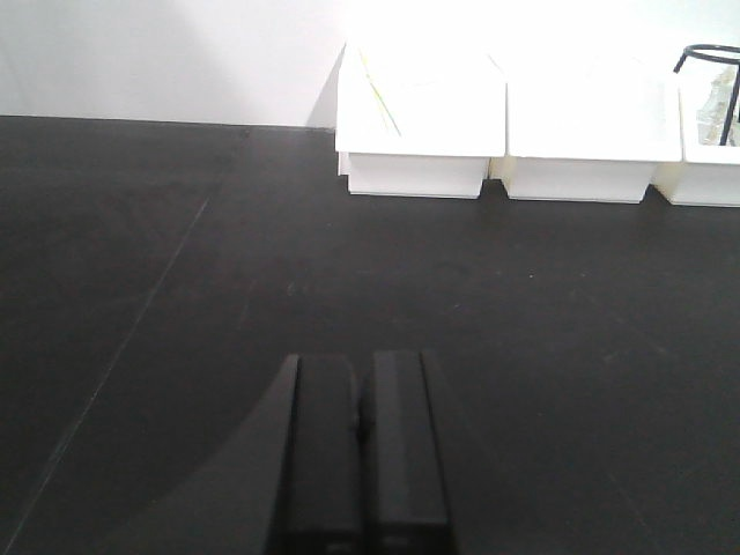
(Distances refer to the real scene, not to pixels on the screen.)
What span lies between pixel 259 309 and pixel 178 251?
0.109 m

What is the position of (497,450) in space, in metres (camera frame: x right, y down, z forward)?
(0.073, 0.105, 0.305)

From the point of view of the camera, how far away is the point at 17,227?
1.614 ft

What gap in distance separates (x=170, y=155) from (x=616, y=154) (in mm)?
460

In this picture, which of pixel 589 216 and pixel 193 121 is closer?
pixel 589 216

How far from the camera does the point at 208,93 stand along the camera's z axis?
2.408 feet

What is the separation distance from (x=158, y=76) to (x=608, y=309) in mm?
594

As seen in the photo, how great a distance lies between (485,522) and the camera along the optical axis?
68 mm

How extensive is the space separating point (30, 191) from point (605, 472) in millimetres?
542

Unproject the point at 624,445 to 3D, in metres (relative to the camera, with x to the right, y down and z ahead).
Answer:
(0.141, 0.103, 0.307)

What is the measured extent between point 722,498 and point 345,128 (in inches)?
14.93

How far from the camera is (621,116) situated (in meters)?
0.533

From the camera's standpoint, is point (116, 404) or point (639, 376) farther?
point (639, 376)

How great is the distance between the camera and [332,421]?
0.092 meters

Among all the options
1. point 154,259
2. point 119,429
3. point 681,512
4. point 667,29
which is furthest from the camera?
point 667,29

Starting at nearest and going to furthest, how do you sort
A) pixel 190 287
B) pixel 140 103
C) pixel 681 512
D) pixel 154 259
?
1. pixel 681 512
2. pixel 190 287
3. pixel 154 259
4. pixel 140 103

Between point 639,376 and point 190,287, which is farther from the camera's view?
point 190,287

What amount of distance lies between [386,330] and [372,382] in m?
0.282

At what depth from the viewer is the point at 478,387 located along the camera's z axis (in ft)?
1.113

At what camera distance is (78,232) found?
0.486 metres

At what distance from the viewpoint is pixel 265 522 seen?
0.065 metres

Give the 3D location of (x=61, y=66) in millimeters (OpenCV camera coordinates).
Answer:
(-374, -232, 722)

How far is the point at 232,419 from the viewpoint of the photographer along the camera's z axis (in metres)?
0.314
